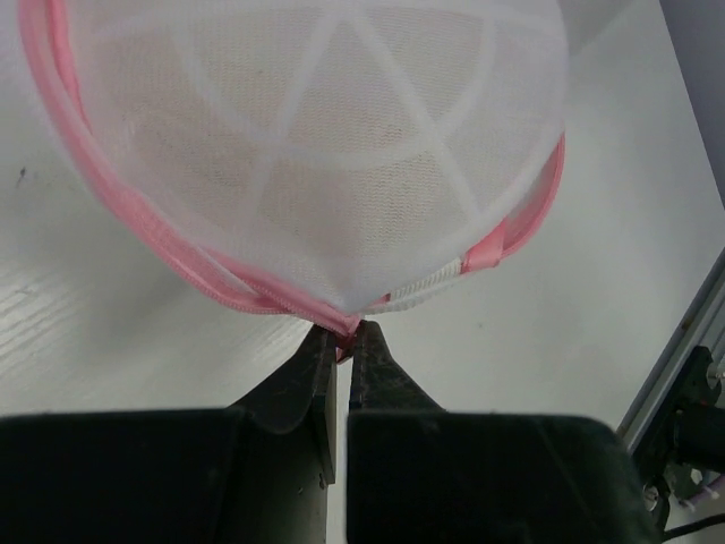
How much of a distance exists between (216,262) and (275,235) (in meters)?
0.017

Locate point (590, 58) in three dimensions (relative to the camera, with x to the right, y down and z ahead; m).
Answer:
(0.200, -0.196, 0.390)

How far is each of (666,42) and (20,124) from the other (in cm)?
57.2

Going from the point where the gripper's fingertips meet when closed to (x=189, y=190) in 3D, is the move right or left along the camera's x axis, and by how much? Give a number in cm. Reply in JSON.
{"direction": "left", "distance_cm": 4.0}

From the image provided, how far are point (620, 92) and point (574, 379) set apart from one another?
0.272m

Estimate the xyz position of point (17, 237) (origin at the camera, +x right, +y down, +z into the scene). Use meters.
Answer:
(-0.141, -0.017, 0.178)

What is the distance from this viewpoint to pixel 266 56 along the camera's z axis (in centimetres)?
11.3

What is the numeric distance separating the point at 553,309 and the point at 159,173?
12.82 inches

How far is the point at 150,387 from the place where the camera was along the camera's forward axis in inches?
8.01

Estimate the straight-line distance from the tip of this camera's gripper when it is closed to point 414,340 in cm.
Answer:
14.2

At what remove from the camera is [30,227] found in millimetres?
180

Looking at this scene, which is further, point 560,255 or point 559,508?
point 560,255

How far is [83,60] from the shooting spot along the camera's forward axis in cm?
11.1

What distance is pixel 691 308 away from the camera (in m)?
0.492

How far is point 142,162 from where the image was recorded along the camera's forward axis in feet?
0.365

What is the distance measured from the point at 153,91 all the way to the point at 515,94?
0.330 feet

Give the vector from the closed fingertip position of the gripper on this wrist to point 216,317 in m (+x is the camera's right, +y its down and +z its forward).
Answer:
(-0.068, 0.003, 0.070)

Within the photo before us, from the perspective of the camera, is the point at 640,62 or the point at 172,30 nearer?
the point at 172,30

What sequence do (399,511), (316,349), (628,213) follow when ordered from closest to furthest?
(399,511), (316,349), (628,213)

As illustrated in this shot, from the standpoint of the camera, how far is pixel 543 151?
13.5 centimetres

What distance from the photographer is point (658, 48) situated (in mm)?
455

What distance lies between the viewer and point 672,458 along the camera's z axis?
453 mm

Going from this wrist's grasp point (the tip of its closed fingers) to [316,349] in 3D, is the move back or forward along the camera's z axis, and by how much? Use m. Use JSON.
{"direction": "back", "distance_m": 0.038}

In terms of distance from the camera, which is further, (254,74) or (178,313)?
(178,313)

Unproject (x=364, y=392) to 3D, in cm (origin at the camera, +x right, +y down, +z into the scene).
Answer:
(0.0, 2.2, 8.4)

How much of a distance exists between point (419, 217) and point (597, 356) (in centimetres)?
34.3

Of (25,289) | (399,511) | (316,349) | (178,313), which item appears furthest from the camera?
(178,313)
